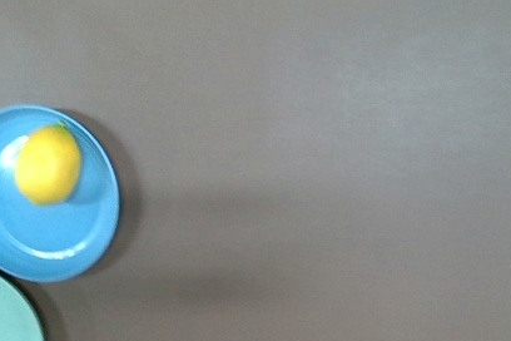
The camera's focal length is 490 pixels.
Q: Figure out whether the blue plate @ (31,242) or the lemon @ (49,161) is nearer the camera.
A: The lemon.
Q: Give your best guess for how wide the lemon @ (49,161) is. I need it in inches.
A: Around 2.5 in.
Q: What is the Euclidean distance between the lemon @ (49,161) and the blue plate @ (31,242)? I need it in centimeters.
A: Around 12.8 cm.
